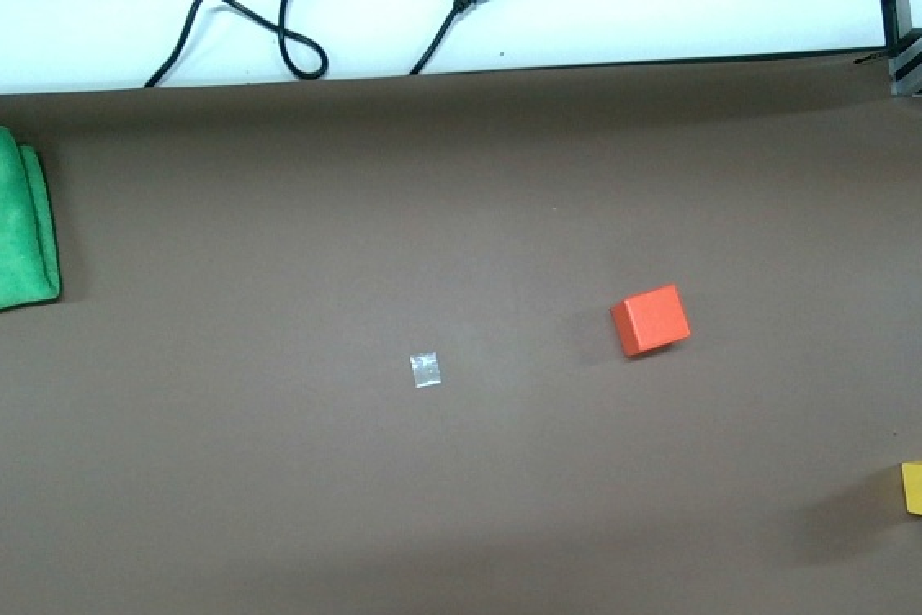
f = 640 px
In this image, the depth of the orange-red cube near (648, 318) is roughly 561 millimeters.
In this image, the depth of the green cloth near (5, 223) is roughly 556 millimeters.
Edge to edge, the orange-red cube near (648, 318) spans 63 millimeters.
